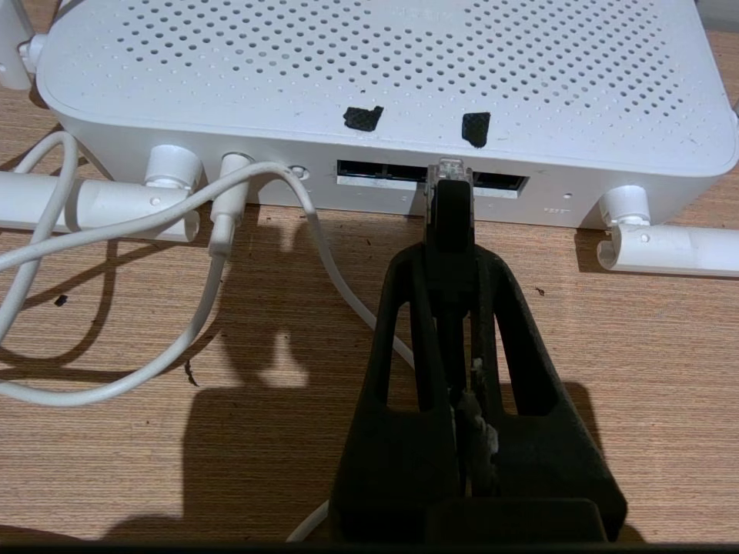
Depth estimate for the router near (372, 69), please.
The router near (372, 69) sits about 5.5 inches away.

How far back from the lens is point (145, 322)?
About 5.7 inches from the camera.

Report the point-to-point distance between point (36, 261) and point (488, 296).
approx 3.8 inches

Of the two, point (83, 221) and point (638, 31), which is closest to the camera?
Looks like point (83, 221).

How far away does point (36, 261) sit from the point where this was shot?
Depth: 4.4 inches.

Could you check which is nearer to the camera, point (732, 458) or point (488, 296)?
That would be point (488, 296).

